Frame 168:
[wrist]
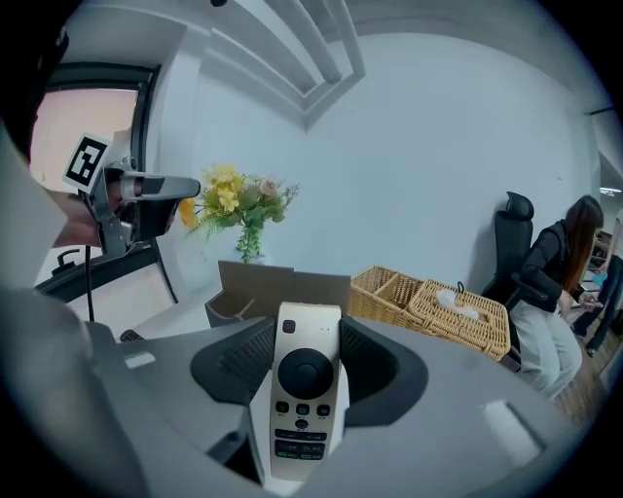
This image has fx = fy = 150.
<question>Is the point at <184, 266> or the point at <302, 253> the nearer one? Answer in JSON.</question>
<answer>{"answer": "point at <184, 266>"}</answer>
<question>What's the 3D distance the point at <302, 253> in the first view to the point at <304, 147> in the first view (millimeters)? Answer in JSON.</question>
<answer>{"answer_mm": 869}</answer>
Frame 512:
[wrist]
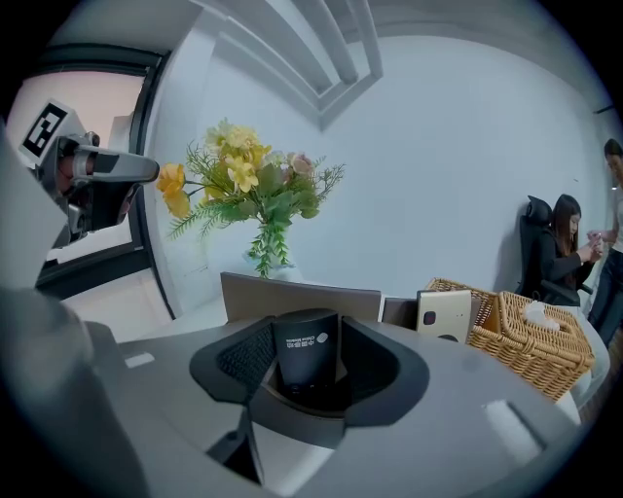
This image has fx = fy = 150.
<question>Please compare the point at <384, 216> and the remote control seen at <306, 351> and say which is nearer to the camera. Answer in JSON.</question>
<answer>{"answer": "remote control seen at <306, 351>"}</answer>
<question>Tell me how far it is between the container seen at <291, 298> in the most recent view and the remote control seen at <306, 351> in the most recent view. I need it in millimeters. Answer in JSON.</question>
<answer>{"answer_mm": 44}</answer>
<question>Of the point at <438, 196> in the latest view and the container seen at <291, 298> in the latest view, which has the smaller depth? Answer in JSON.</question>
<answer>{"answer": "container seen at <291, 298> in the latest view"}</answer>
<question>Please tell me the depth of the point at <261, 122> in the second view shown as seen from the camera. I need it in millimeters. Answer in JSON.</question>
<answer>{"answer_mm": 493}</answer>
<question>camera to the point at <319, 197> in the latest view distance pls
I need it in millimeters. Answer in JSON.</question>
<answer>{"answer_mm": 244}</answer>
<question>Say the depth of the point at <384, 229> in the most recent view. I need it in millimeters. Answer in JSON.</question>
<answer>{"answer_mm": 929}</answer>
